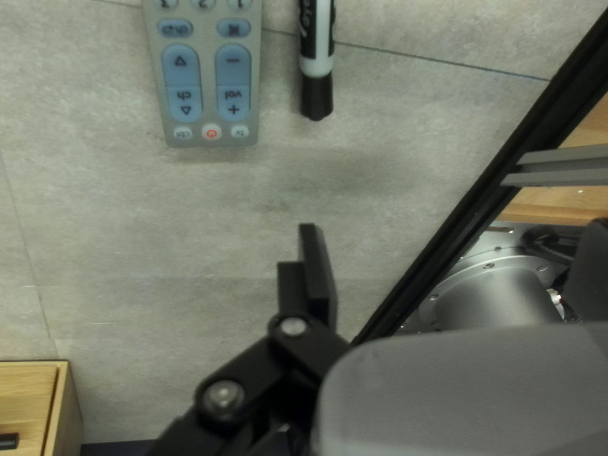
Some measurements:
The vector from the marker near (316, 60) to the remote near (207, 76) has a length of five centimetres.
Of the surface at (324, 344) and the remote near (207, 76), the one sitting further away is the remote near (207, 76).
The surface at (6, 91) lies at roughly twenty-one centimetres from the camera.
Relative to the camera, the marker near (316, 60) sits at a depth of twenty-one centimetres.
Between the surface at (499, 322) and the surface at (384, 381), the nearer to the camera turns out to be the surface at (384, 381).
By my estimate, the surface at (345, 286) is forty centimetres from the camera.
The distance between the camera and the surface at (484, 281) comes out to thirty-nine centimetres.
